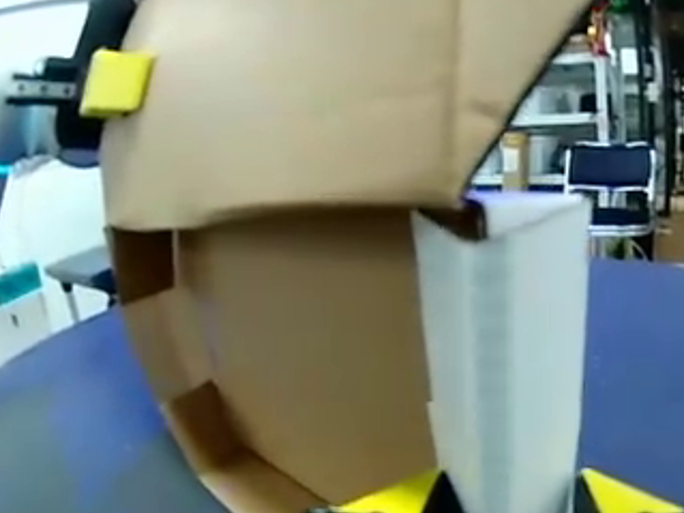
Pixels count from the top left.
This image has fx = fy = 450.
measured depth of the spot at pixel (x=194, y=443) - 23 centimetres.
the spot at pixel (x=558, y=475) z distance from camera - 8 centimetres.
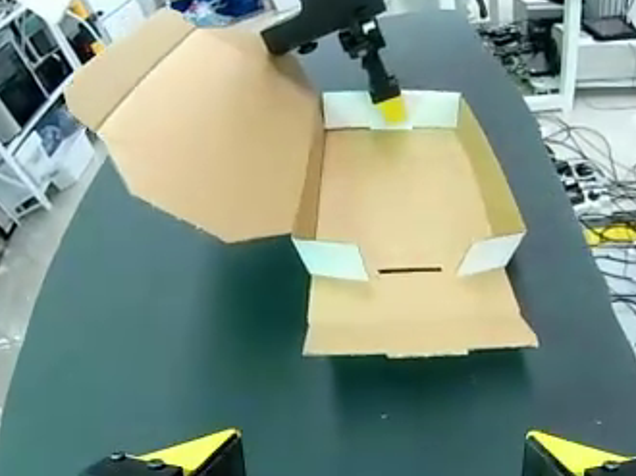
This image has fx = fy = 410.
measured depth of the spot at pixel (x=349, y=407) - 26 centimetres.
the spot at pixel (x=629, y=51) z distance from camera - 129 centimetres.
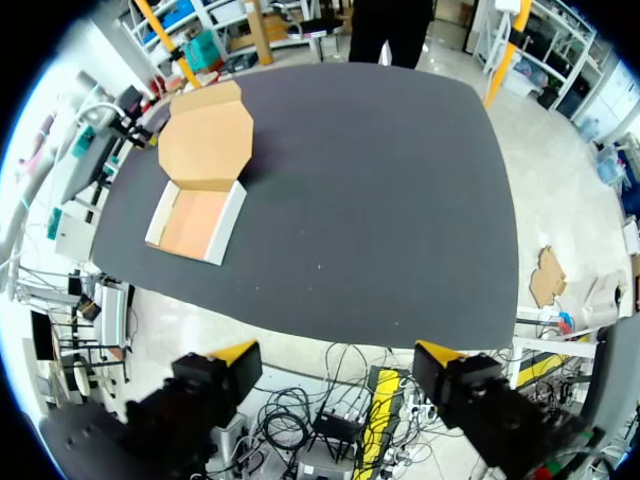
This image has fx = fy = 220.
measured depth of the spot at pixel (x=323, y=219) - 35 centimetres.
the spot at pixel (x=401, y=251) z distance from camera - 32 centimetres.
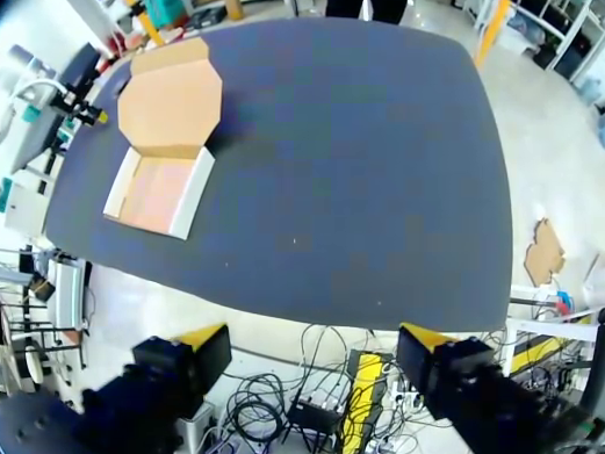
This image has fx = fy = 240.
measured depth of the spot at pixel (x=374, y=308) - 29 centimetres.
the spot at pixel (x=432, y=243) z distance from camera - 30 centimetres.
